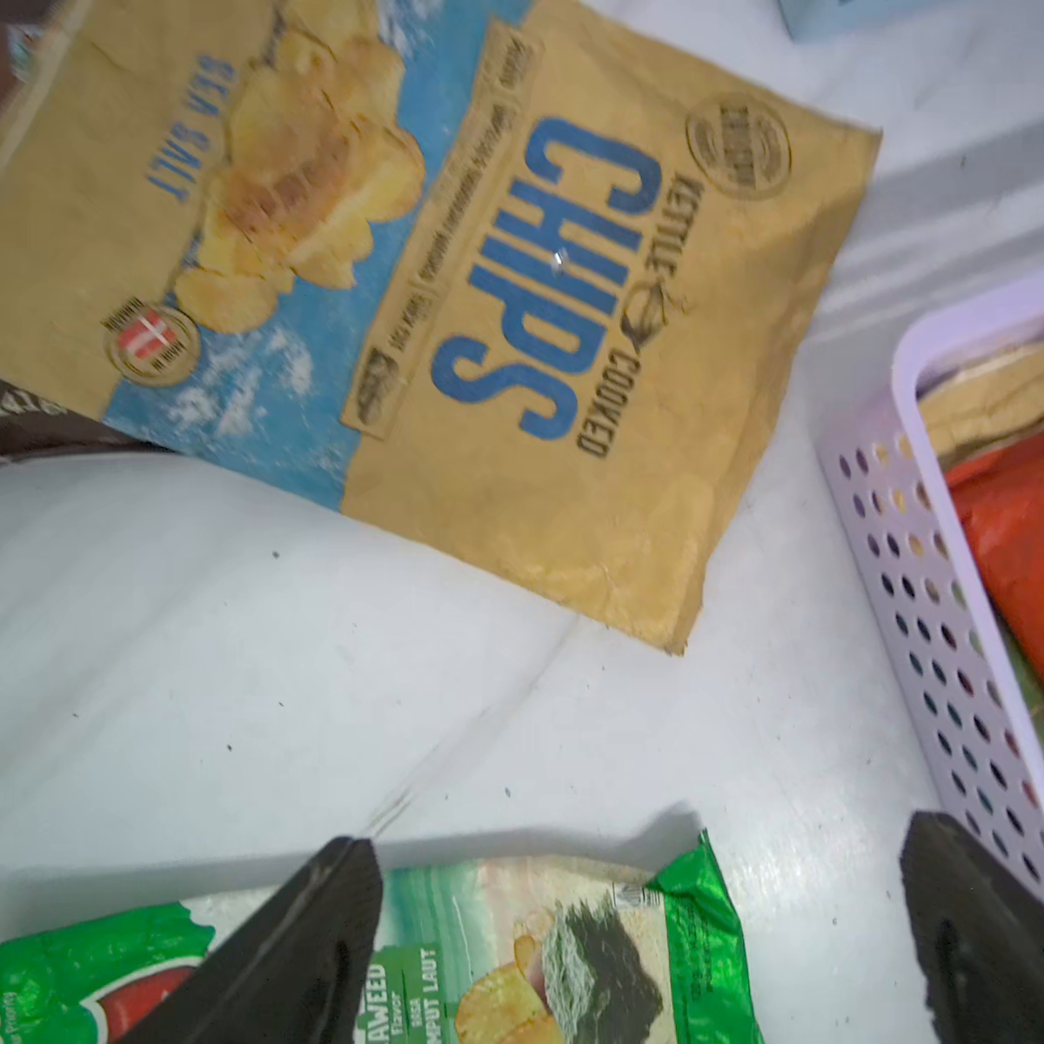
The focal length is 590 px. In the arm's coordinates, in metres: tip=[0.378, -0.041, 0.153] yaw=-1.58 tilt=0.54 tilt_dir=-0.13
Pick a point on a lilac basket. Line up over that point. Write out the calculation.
Lilac basket: pixel (975, 759)
Going straight down, the gripper lands at: (581, 687)
Error right in the picture ≈ 0.129 m
Error up in the picture ≈ -0.017 m
Picture right, in the arm's axes = (cos(yaw), sin(yaw)) = (cos(-1.58), sin(-1.58)) = (-0.009, -1.000)
Picture up, in the arm's axes = (-sin(yaw), cos(yaw)) = (1.000, -0.009)
Move = error right · picture right + error up · picture up = 0.129 · (-0.009, -1.000) + (-0.017) · (1.000, -0.009) = (-0.018, -0.129) m
Goal = tip + move = (0.378, -0.041) + (-0.018, -0.129) = (0.360, -0.170) m
Length of the move = √((-0.018)² + (-0.129)²) = 0.130 m
Already lined up (within 0.02 m)? 0.130 ≥ 0.02, so no
